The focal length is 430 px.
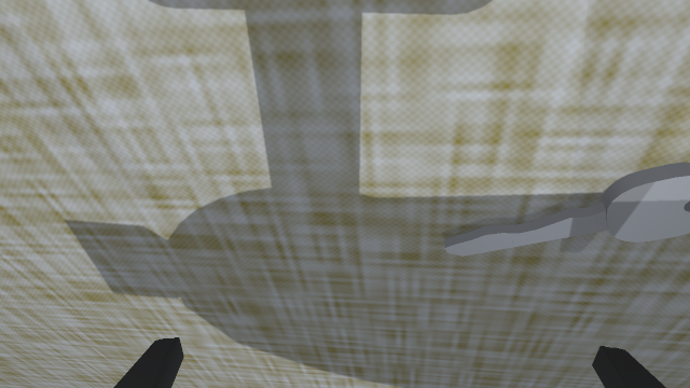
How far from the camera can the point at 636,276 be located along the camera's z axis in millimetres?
104

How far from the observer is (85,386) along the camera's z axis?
0.746ft

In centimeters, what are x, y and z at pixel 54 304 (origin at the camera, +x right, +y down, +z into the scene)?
(-10.4, 3.9, 15.4)

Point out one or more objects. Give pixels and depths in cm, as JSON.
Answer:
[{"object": "key", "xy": [619, 210], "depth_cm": 8.3}]

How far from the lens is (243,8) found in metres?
0.065

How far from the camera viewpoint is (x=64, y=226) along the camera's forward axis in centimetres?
11.6

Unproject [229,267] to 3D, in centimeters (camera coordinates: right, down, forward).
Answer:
(-3.3, 2.1, 12.2)

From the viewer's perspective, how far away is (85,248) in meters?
0.123

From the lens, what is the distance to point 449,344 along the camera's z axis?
14.3 cm

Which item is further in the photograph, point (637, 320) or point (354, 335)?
point (354, 335)

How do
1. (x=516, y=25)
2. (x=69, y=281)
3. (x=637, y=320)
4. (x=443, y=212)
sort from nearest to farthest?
(x=516, y=25) → (x=443, y=212) → (x=637, y=320) → (x=69, y=281)

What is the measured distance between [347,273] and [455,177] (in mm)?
45

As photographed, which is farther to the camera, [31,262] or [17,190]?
[31,262]

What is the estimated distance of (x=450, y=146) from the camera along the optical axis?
0.264ft

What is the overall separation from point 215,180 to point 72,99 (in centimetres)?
3.1

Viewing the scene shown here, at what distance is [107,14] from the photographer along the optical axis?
0.068 meters

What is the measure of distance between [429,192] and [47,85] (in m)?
0.076

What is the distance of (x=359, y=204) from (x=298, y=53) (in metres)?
0.038
